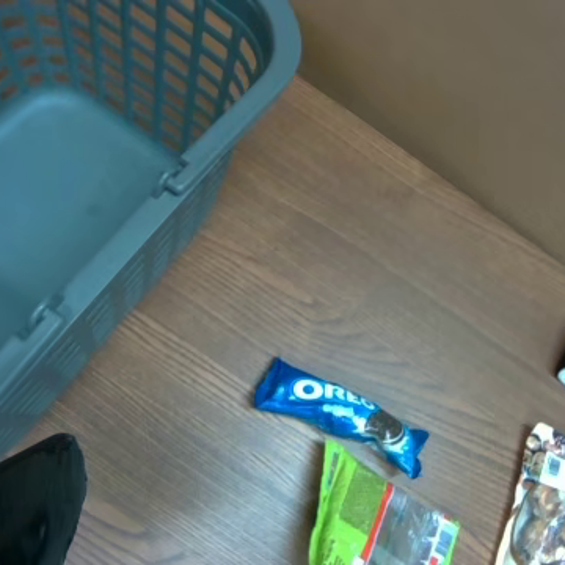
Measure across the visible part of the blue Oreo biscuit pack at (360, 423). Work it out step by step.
True size ≈ 18.1 cm
Edge pixels: (263, 380), (420, 451)
Size in pixels = √((420 - 263)² + (451 - 380)²) = 172 px
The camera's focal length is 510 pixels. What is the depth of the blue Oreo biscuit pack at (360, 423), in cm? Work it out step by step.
Depth = focal length × true size / size in pixels = 510 × 18.1 / 172 = 53.7 cm
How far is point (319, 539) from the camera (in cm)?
48.0
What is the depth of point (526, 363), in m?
0.650
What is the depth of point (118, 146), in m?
0.550
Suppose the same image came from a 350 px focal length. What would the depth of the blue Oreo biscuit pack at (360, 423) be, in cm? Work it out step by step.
Depth = focal length × true size / size in pixels = 350 × 18.1 / 172 = 36.8 cm
